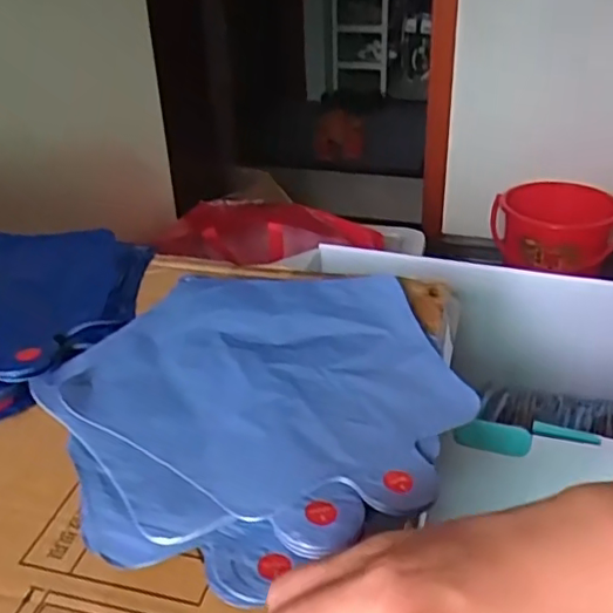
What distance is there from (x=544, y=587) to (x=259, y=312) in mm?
306

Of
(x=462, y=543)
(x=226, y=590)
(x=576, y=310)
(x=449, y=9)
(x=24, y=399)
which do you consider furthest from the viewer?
(x=449, y=9)

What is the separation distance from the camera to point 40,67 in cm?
123.7

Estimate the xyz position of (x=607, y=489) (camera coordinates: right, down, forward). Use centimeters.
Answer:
(11.5, 7.0, 26.7)

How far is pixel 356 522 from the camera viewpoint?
332 mm

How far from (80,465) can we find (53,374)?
0.260 feet

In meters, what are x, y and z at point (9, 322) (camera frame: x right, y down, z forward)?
(-0.205, 0.011, 0.485)

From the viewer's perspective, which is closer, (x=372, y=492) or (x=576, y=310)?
(x=372, y=492)

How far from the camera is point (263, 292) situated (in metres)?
0.520

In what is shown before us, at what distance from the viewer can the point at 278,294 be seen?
1.700 ft

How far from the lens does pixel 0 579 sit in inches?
12.67

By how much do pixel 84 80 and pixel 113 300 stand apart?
0.877 m

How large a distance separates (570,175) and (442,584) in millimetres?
2137

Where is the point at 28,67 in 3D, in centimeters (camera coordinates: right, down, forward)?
(-49.4, -42.5, 124.0)

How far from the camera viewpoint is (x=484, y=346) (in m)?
0.781

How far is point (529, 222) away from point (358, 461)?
1.598 meters

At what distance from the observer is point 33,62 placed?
123.2 centimetres

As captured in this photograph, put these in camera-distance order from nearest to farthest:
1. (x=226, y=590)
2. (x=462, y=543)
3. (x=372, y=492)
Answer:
(x=462, y=543) < (x=226, y=590) < (x=372, y=492)

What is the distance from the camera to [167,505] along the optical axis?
0.346 metres

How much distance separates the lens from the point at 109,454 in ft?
1.252

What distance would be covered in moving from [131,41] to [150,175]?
0.906 ft

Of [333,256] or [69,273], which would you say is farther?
[333,256]

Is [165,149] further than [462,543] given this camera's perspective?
Yes
